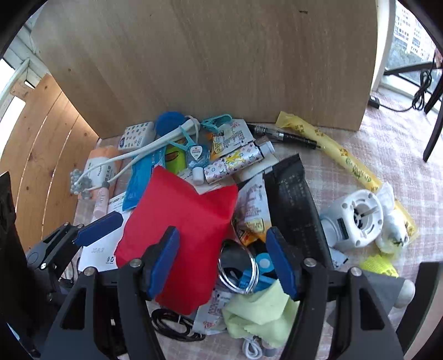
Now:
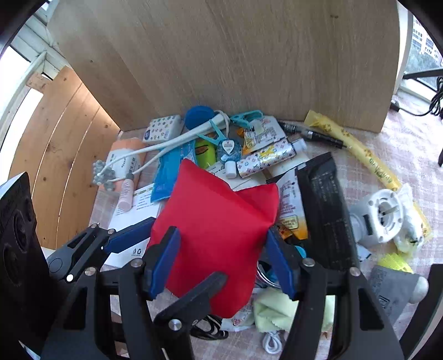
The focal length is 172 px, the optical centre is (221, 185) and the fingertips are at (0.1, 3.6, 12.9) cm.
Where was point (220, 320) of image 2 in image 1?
[192, 322]
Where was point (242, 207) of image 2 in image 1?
[205, 210]
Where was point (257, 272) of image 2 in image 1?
[219, 276]
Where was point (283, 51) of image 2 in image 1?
[250, 54]
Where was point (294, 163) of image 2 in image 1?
[262, 166]
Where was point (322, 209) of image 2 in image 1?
[289, 213]
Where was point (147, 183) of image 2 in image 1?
[122, 191]
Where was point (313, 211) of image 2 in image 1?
[279, 215]
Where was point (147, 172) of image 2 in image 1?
[122, 179]
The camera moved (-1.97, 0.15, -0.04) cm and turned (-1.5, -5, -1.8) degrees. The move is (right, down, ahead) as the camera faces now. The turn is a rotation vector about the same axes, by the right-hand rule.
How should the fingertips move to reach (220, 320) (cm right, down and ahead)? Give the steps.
Match in image 1: (192, 322)
Lens distortion: too large to triangulate
Depth ≈ 14.2 cm
Right of the camera ≈ 0.0 cm
Down from the camera ≈ 14.5 cm
From the fingertips = (right, down, depth) - fingertips = (0.0, 14.5, 14.2) - (0.1, 3.6, 12.9) = (-0.1, 10.9, 1.3) cm
Is that point where the fingertips would close? no
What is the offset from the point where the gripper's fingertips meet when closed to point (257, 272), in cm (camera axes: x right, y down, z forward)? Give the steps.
Match in image 1: (219, 276)
Lens distortion: too large to triangulate
Depth ≈ 13.7 cm
Right of the camera ≈ 3.3 cm
Down from the camera ≈ 7.7 cm
From the fingertips = (right, down, depth) - fingertips = (3.3, 7.7, 13.7) - (0.1, 3.6, 12.9) = (3.2, 4.1, 0.8) cm
Is that point where the fingertips would close? no
